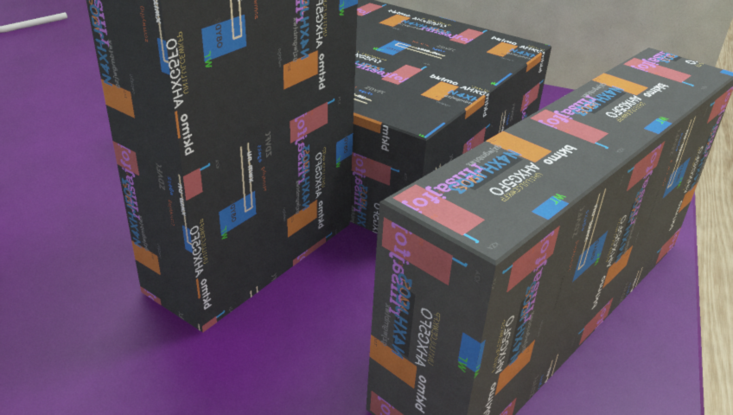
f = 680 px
Which is at less depth: the spot at 370,54 or the box near 535,238? box near 535,238
Compute the norm of the vector from the spot at 423,32 to the box near 535,238. Use centimetres. Leave out the unit. 23.8
What depth would a depth sensor at the camera report for the spot at 452,181? Use centimetres. Leave out the unit. 20.3
Range to the spot at 74,214? Use centimetres. Leave out the unit. 33.4
Between the spot at 370,54 and the spot at 74,214, what's the distance? Use centimetres. Leave out the unit. 17.1
Which one is closer to the lens, the spot at 423,32 or the spot at 660,44, in this image? spot at 423,32
Depth check: which is nearer the camera, the spot at 398,74 or the spot at 503,353? spot at 503,353
